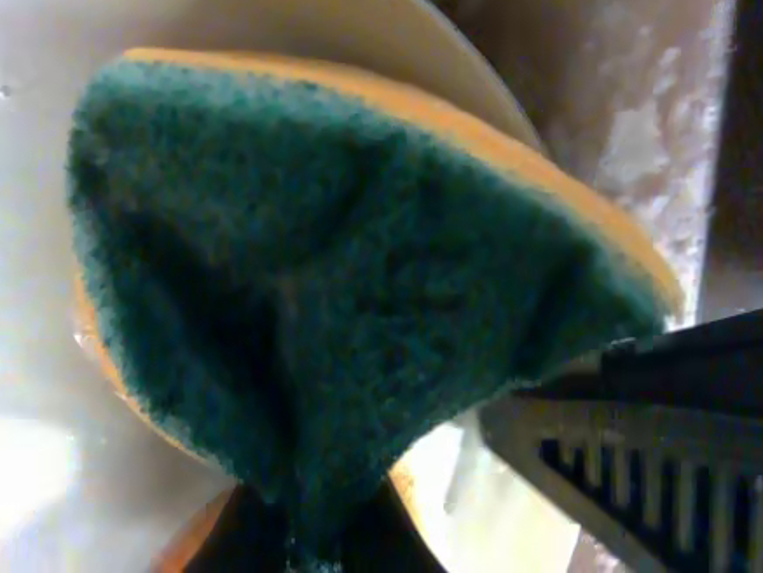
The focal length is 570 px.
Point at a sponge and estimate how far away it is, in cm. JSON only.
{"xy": [355, 268], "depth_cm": 7.5}
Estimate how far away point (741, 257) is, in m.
0.154
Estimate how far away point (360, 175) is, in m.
0.074
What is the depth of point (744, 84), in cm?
13.7
